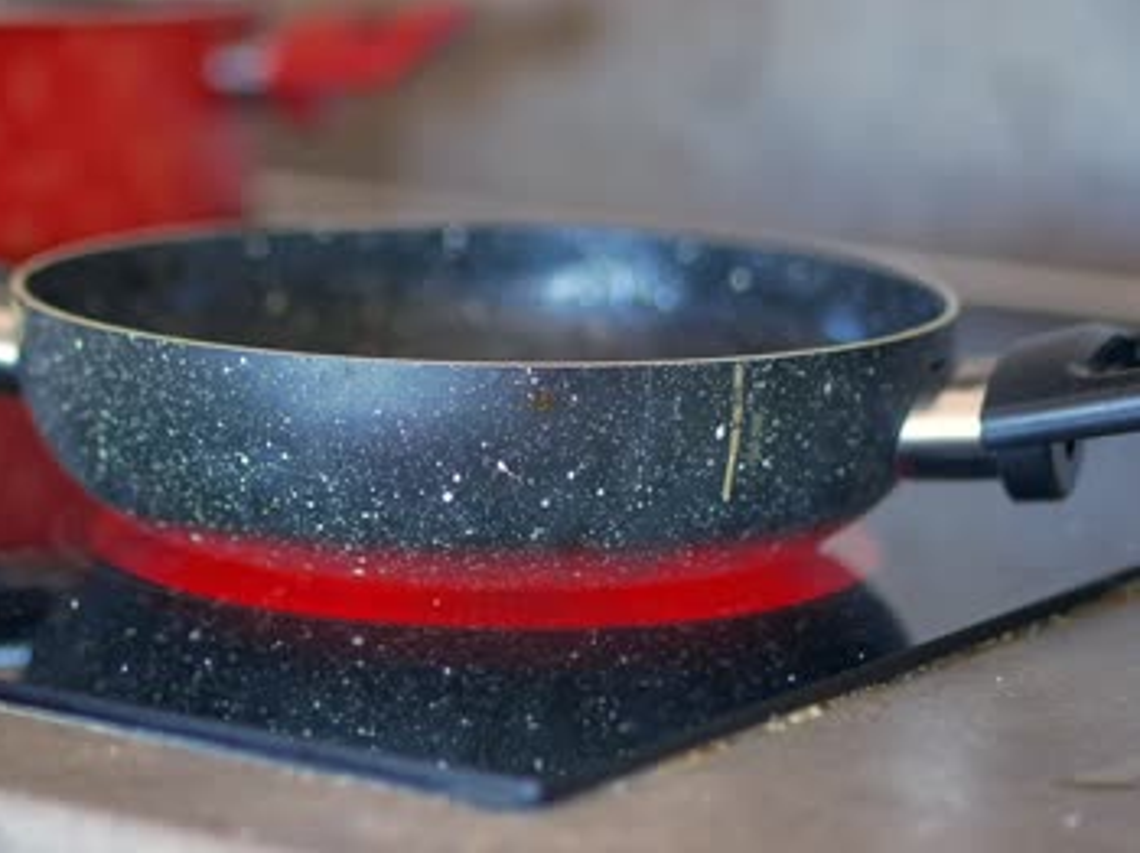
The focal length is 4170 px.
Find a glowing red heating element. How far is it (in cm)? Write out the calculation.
Pixel: (490, 581)
Endpoints: (99, 555), (855, 581)
Size in the image = sqrt((855 - 99)**2 + (581 - 555)**2) = 756 px
Actual size ~ 17.7 cm
Depth = focal length * actual size / size in the image = 4170 * 17.7 / 756 = 97.6 cm
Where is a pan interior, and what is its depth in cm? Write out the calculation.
Pixel: (483, 291)
Endpoints: (27, 284), (946, 304)
Size in the image = sqrt((946 - 27)**2 + (304 - 284)**2) = 919 px
Actual size ~ 25.5 cm
Depth = focal length * actual size / size in the image = 4170 * 25.5 / 919 = 115.7 cm
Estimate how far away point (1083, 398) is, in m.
0.950
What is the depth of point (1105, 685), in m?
0.937
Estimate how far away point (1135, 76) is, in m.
1.378
